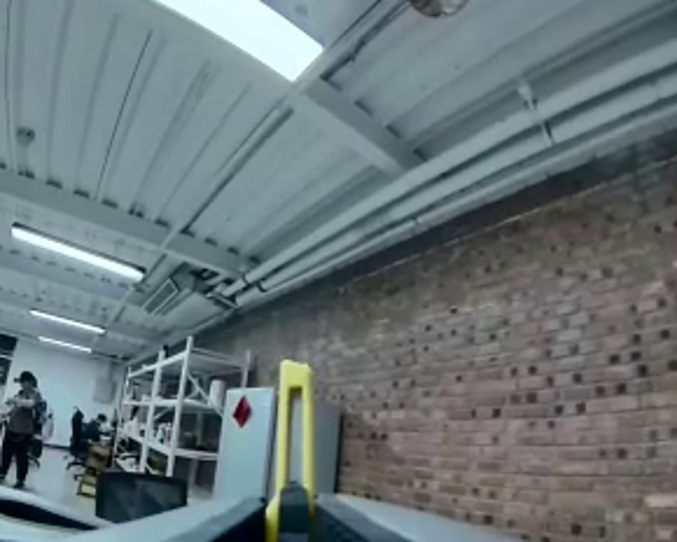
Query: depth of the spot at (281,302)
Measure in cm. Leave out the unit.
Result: 306.3
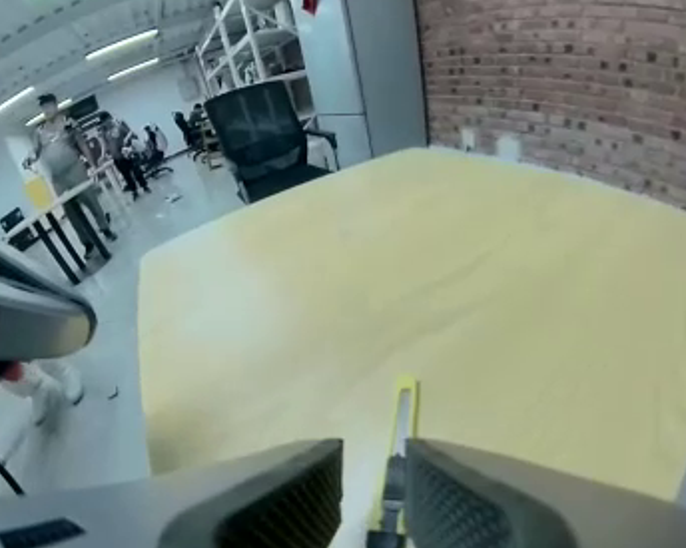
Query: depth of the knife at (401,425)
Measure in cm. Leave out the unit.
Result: 14.5
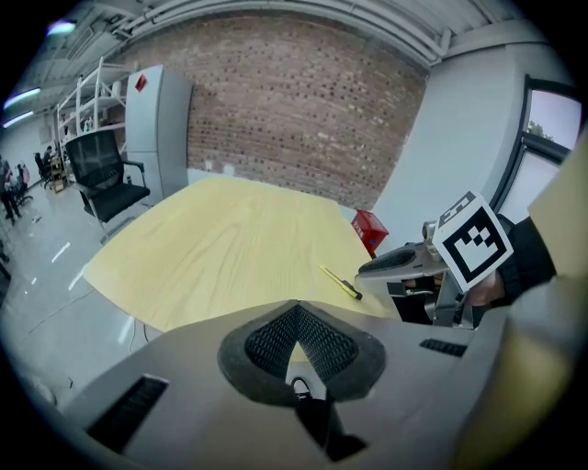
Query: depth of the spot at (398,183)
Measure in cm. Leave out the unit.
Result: 136.9
